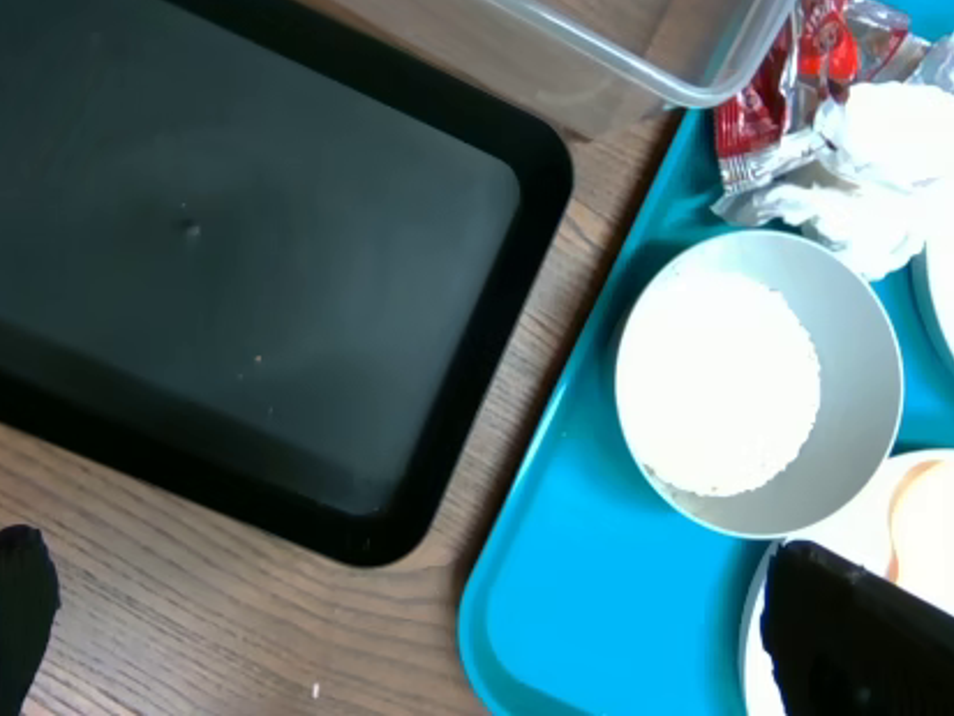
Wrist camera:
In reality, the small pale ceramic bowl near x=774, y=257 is 11.5 centimetres wide.
